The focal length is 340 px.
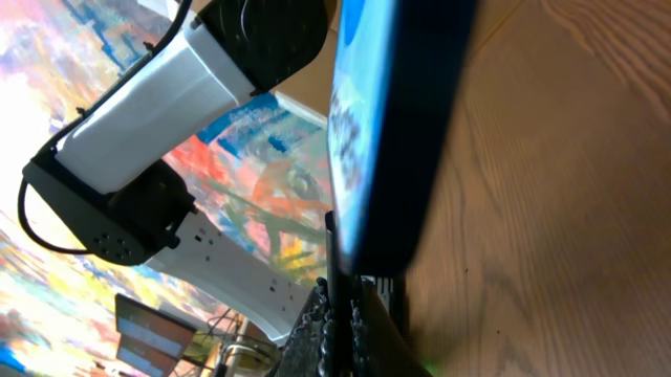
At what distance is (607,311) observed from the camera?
0.901 ft

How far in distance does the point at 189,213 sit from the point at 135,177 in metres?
0.081

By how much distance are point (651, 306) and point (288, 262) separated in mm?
1246

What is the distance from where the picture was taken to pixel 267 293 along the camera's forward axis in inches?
15.57

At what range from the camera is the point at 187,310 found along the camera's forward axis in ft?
5.526

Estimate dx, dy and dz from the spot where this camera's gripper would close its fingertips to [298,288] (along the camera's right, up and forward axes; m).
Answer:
(-0.043, -0.093, 0.335)

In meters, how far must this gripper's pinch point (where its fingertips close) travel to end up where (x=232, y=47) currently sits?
0.165

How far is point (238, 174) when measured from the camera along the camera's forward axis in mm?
1118

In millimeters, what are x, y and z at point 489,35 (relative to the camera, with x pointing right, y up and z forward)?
(323, 314, 695)

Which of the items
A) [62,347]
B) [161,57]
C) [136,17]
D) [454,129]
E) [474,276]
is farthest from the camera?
[62,347]

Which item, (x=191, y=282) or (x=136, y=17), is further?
(x=136, y=17)

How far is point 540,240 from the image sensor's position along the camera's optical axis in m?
0.362

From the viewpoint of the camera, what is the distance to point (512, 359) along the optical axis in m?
0.328

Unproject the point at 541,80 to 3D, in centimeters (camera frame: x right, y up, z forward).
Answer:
(29.9, 15.3, 48.2)

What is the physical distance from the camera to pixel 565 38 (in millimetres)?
477

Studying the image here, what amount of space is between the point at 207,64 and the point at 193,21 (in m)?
0.024

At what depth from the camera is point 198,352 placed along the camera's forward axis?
197.9 cm

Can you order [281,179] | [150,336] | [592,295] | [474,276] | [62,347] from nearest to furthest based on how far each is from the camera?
[592,295], [474,276], [281,179], [150,336], [62,347]

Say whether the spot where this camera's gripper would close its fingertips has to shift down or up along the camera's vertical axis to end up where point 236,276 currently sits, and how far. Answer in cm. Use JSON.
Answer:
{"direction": "down", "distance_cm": 6.5}

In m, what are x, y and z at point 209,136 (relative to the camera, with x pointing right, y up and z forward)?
(-0.375, 0.154, 1.033)

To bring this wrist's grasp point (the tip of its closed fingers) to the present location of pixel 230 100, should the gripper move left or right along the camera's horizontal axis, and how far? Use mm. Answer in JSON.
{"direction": "left", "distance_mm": 67}

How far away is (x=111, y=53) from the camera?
2.945 feet

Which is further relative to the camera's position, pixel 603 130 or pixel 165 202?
pixel 603 130

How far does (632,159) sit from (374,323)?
36.8 cm

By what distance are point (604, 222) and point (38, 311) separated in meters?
2.701

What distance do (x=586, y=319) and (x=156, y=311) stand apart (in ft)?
5.946

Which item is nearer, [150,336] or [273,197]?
[273,197]
